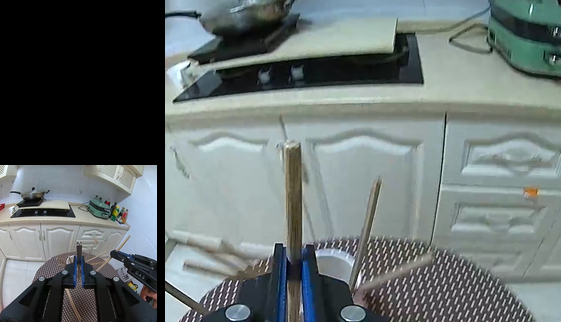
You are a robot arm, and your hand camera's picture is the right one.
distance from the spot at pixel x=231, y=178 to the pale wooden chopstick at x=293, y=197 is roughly 88.6cm
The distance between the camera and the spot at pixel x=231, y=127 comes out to 78.1cm.
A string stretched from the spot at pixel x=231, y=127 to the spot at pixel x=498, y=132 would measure 68.7cm.
